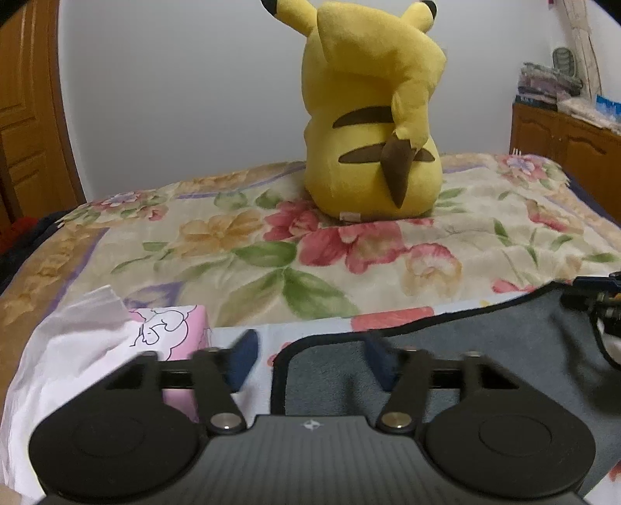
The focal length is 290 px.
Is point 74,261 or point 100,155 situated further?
point 100,155

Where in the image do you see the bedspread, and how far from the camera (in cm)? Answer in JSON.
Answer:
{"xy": [349, 249], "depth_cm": 36.5}

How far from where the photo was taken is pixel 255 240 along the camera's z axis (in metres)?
0.410

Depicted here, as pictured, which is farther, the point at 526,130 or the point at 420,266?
the point at 526,130

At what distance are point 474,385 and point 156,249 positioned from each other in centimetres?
44.5

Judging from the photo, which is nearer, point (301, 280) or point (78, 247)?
point (301, 280)

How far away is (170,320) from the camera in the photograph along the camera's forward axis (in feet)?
0.538

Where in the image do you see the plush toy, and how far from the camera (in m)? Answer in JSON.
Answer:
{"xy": [373, 117], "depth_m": 0.362}

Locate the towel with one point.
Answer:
[485, 350]

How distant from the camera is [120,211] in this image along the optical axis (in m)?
0.500

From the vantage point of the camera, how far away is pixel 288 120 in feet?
4.029

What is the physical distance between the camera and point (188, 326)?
0.163 metres

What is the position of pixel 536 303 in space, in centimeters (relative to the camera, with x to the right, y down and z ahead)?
(22.0, 3.4, 22.1)

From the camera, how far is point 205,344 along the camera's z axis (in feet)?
0.581

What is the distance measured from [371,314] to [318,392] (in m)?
0.094

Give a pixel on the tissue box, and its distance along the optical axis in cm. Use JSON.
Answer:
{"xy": [175, 330], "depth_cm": 15.8}

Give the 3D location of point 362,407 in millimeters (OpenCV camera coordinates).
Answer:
(30, 85, 160)

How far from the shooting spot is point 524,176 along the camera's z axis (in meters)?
0.614

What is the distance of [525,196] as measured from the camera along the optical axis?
20.51 inches

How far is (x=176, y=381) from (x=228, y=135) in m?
1.373

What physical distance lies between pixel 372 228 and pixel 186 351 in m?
0.306
